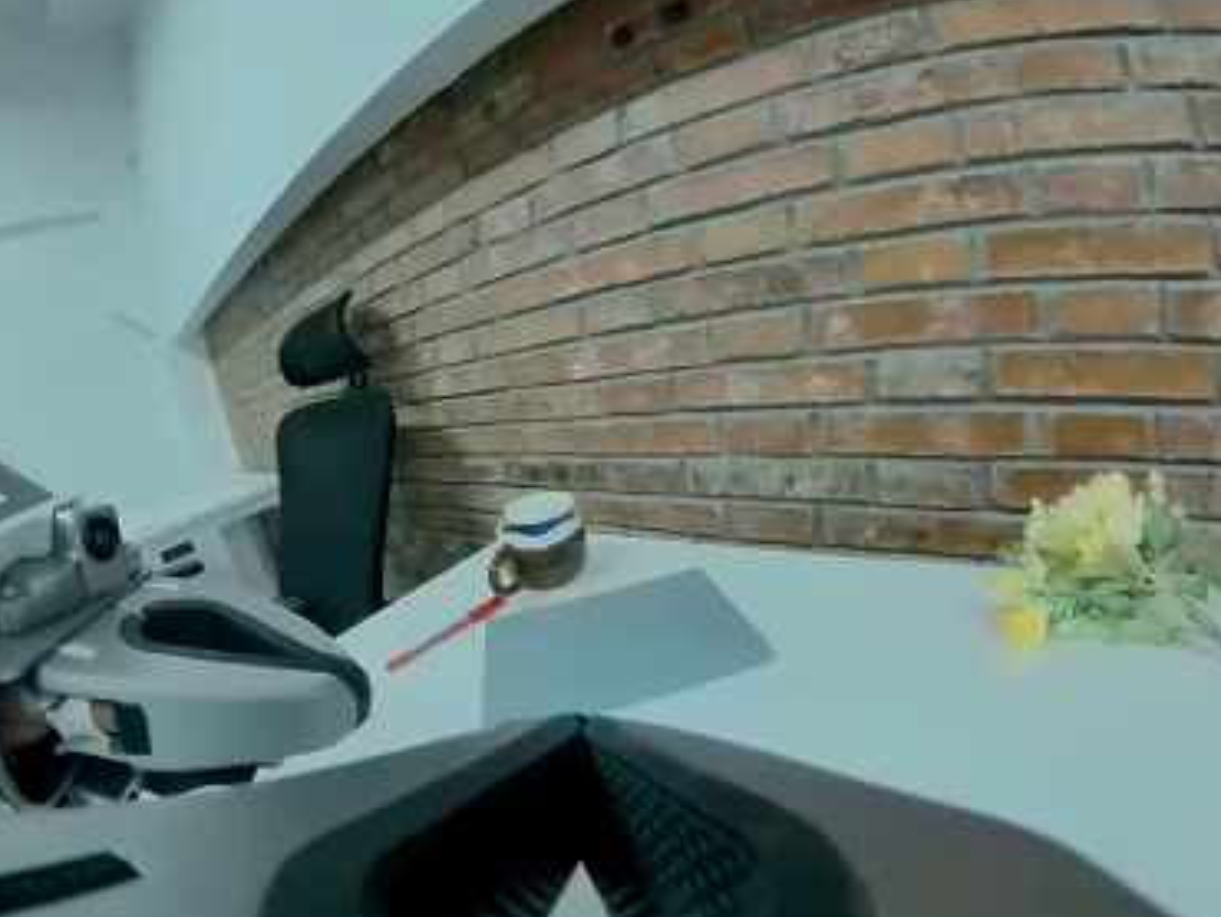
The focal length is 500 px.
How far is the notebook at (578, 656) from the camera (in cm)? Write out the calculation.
Physical span ≈ 23.0 cm
Opposite edges: (482, 680), (745, 617)
Span in the image = sqrt((745 - 482)^2 + (680 - 617)^2) = 270 px
Distance from the camera = focal length * physical span / span in the image = 500 * 23.0 / 270 = 42.6 cm
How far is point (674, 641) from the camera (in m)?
0.399
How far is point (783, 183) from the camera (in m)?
0.476
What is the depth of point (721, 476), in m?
0.644
